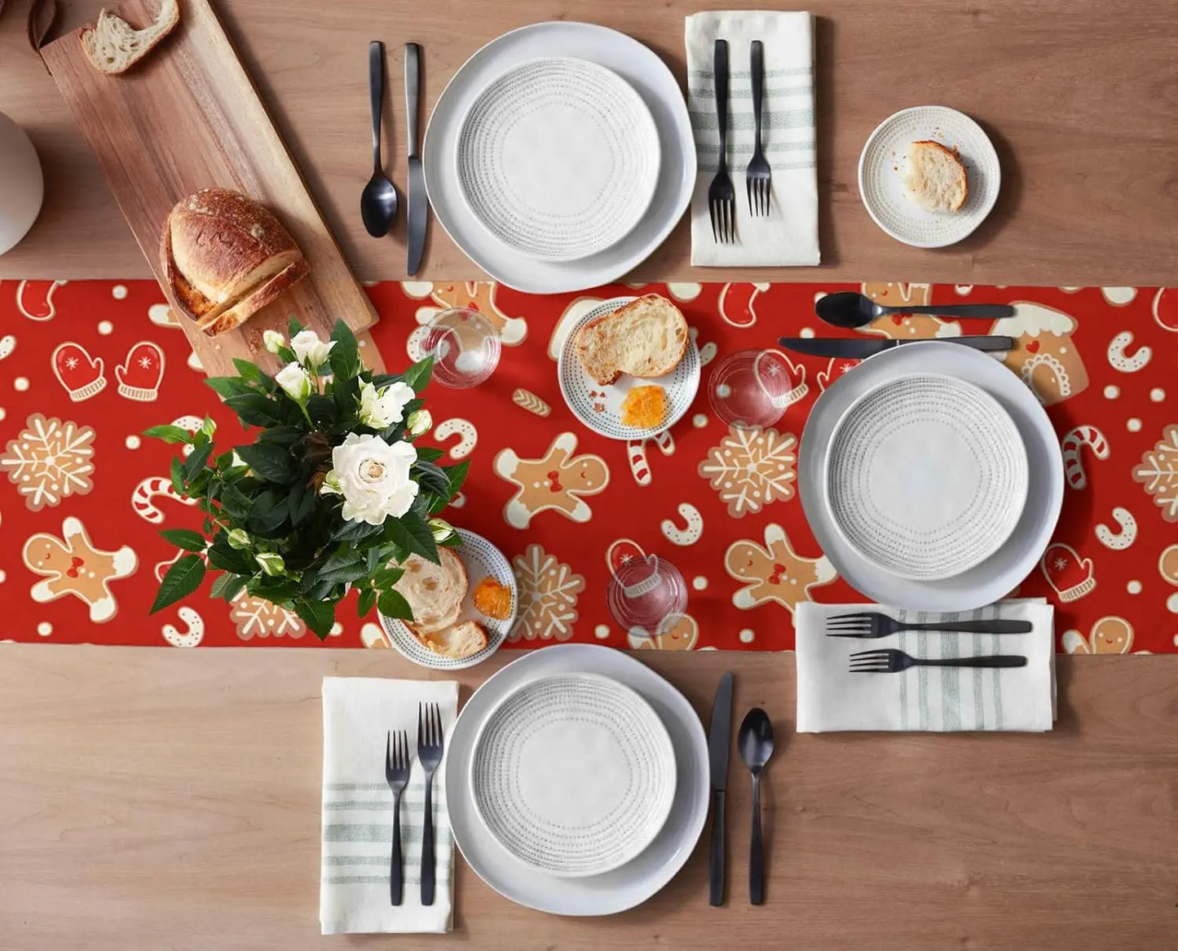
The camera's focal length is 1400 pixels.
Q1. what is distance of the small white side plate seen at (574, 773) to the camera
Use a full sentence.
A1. Measured from the camera, the small white side plate seen at (574, 773) is 143 cm away.

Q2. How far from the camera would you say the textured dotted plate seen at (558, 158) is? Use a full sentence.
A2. Along the camera's viewing axis, the textured dotted plate seen at (558, 158) is 147 cm out.

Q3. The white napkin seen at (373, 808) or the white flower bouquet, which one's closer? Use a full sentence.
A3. From the camera's viewpoint, the closer of the white flower bouquet and the white napkin seen at (373, 808) is the white flower bouquet.

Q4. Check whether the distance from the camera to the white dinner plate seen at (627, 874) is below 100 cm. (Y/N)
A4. N.

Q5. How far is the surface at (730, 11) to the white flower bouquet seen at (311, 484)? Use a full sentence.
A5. Going straight from the surface at (730, 11) to the white flower bouquet seen at (311, 484) covers 68 cm.

